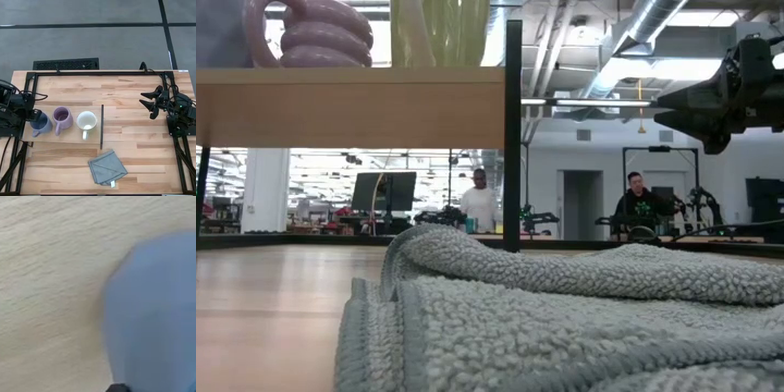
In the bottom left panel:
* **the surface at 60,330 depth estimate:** 6.7 in
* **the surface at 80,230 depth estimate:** 6.4 in
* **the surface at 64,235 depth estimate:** 6.3 in
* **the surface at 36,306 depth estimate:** 6.5 in
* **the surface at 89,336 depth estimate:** 6.9 in
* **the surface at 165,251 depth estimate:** 6.0 in
